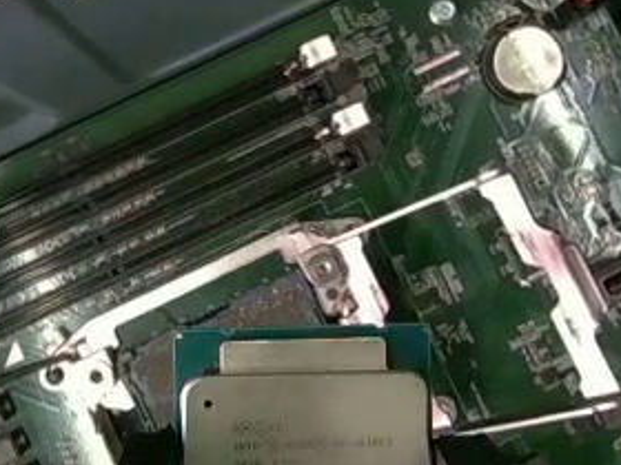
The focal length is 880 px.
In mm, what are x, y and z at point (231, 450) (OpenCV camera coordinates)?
(-13, 36, 152)

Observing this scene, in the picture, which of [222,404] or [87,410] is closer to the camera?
[222,404]

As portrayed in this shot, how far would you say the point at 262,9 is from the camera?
0.226m

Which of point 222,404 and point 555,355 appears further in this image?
point 555,355

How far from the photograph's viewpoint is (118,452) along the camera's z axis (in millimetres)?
252

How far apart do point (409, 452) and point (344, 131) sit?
108 millimetres

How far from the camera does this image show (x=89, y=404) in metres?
0.250

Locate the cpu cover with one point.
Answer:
[548, 246]

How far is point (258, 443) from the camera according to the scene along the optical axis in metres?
0.152

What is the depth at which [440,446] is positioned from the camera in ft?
0.487

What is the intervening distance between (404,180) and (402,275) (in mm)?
27

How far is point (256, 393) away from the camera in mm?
153

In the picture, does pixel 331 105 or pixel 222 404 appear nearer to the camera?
pixel 222 404

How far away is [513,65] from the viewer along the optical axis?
0.824 feet

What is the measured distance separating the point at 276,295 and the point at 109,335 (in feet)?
0.160

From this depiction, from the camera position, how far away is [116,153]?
0.823 feet

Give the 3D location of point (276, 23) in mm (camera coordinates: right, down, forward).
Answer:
(-10, -60, 246)

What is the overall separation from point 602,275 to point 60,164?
0.156 m
